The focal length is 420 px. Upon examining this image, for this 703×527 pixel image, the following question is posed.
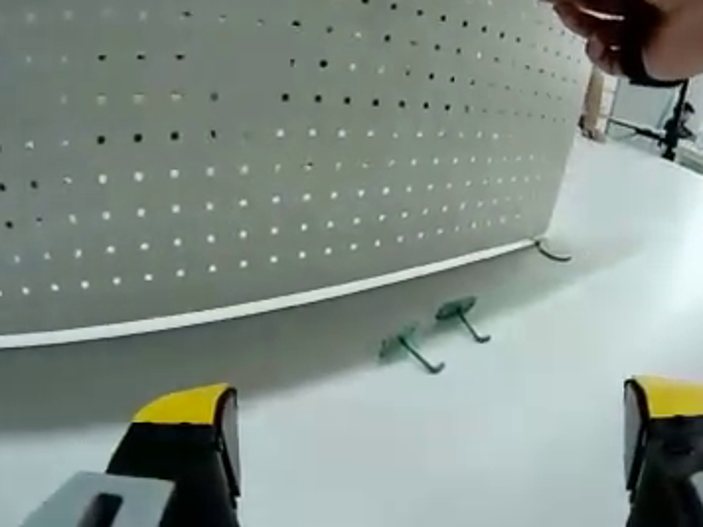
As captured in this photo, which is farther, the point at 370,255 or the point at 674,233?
the point at 674,233

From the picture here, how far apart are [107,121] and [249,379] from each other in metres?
0.198

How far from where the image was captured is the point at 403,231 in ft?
1.314

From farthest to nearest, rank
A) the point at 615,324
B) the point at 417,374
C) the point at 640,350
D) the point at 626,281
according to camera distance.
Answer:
the point at 626,281
the point at 615,324
the point at 640,350
the point at 417,374

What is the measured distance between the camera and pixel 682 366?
31.9cm

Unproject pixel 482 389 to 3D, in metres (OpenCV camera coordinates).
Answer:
(0.097, 0.101, 0.304)

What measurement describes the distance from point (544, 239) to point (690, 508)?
1.852 ft

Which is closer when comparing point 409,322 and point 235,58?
point 235,58

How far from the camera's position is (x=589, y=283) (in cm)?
45.9

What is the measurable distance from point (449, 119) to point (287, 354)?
24.7 centimetres

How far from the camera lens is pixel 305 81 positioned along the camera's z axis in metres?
0.274

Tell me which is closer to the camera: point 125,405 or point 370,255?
point 125,405

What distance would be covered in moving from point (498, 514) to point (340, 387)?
0.141 metres

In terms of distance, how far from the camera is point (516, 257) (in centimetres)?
50.2

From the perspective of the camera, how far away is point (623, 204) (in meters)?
0.774

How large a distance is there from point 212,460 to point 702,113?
19.158 feet

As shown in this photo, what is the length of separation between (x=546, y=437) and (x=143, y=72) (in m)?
0.361

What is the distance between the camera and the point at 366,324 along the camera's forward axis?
363mm

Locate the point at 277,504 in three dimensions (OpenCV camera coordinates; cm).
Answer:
(-4.8, 13.8, 20.9)

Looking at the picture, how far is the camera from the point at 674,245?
589 mm

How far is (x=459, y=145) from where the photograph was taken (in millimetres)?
379

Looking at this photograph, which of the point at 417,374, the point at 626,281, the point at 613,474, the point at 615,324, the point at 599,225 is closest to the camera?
the point at 613,474

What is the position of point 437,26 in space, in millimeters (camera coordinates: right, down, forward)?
(66, -193, 297)
